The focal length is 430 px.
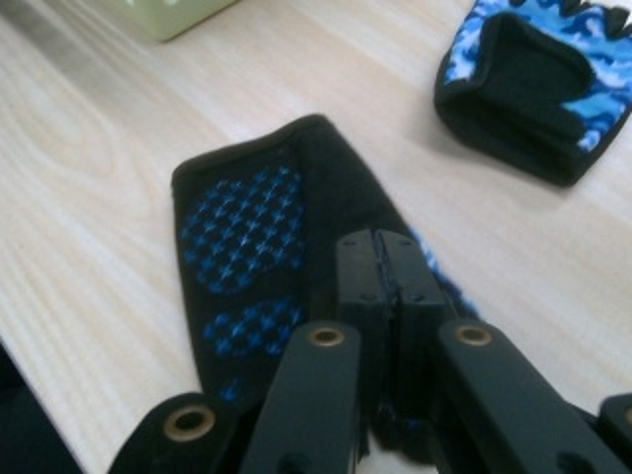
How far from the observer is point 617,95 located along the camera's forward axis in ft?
0.570

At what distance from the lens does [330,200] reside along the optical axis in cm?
15.3

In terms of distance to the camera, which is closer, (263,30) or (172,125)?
(172,125)

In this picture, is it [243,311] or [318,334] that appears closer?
[318,334]

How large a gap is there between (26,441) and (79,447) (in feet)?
0.443

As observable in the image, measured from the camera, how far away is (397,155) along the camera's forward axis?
18.1 centimetres

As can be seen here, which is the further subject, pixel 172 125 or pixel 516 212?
pixel 172 125

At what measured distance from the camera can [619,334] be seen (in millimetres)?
141

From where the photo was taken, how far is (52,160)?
0.185m

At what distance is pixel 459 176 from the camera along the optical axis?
0.571ft

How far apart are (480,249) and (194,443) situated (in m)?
0.132

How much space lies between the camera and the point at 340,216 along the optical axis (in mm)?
145

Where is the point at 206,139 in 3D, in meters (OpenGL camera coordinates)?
(-0.047, 0.042, -0.188)

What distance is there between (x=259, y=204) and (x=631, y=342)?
0.138 meters

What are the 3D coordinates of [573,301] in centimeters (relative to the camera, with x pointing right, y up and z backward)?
(9.1, -2.3, -14.7)

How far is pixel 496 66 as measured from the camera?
0.579 ft

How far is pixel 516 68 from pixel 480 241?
0.080 meters

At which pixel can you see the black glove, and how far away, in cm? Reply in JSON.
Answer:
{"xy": [279, 245], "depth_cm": 14.6}
